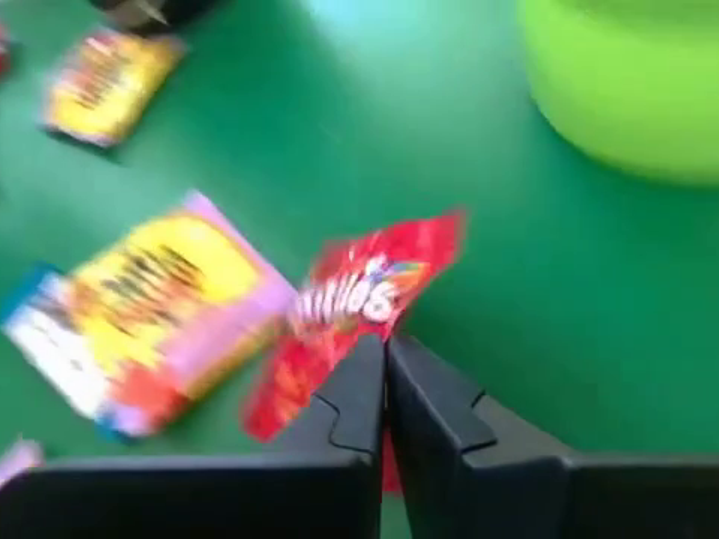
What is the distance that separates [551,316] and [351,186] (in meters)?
0.091

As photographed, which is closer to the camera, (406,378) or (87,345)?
(406,378)

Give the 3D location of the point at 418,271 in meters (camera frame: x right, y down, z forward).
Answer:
(0.014, 0.001, 0.120)

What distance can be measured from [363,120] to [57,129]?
183 mm

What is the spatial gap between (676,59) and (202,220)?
169 mm

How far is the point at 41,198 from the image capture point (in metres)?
0.254

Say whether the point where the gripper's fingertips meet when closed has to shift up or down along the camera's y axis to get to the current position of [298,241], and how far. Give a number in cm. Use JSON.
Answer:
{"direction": "up", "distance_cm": 3.0}

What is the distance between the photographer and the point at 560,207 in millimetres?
167

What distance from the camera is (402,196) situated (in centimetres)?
18.7

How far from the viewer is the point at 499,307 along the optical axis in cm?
15.7

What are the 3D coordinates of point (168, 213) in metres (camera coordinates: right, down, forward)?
(-0.087, -0.026, 0.220)

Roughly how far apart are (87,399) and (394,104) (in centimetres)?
17.0

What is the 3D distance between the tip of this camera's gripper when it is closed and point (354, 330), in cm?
1.5

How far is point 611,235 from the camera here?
15.7 cm

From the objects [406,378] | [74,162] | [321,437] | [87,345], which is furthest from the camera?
[74,162]

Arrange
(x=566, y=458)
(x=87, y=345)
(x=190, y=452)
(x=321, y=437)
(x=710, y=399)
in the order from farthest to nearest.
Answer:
1. (x=87, y=345)
2. (x=190, y=452)
3. (x=710, y=399)
4. (x=321, y=437)
5. (x=566, y=458)

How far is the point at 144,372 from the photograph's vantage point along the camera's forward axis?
17.1 cm

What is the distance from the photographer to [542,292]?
0.155m

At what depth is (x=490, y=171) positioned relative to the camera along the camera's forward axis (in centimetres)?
18.1

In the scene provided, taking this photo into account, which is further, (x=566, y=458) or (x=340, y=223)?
(x=340, y=223)

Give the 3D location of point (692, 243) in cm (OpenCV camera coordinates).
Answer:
(10.0, -0.8, 14.9)

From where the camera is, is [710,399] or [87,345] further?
[87,345]

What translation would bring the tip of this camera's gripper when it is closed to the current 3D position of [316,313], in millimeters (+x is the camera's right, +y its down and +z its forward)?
(-19, -7, 29)

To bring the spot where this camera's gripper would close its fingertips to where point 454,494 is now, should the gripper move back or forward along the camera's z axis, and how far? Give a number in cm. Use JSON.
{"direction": "back", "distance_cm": 4.9}

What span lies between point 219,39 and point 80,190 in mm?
113

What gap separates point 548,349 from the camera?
0.483 ft

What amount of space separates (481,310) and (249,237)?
9.8 cm
